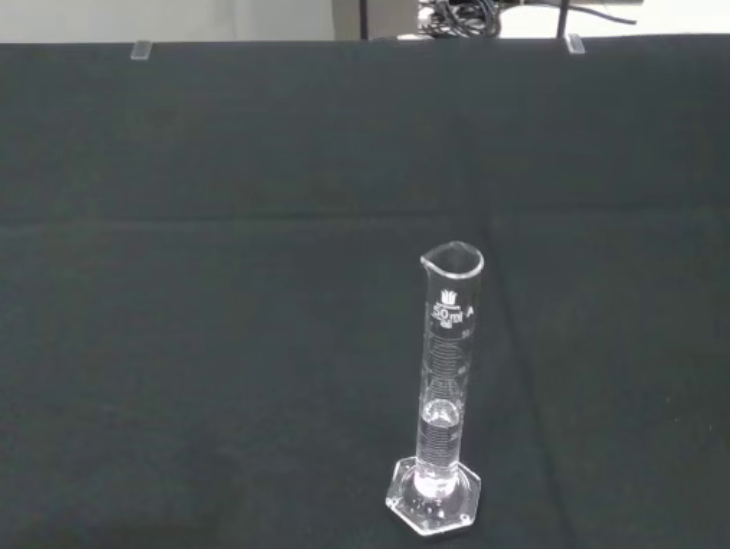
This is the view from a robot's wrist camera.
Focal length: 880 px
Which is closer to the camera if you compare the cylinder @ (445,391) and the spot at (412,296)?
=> It looks like the cylinder @ (445,391) is nearer.
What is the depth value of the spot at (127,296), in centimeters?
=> Approximately 69.8 cm.
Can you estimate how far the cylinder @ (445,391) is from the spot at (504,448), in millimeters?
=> Around 128 mm.
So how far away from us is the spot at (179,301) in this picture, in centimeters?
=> It's roughly 69.4 cm from the lens.
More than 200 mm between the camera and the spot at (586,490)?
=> Yep
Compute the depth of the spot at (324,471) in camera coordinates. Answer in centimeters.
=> The spot at (324,471) sits about 57.2 cm away.
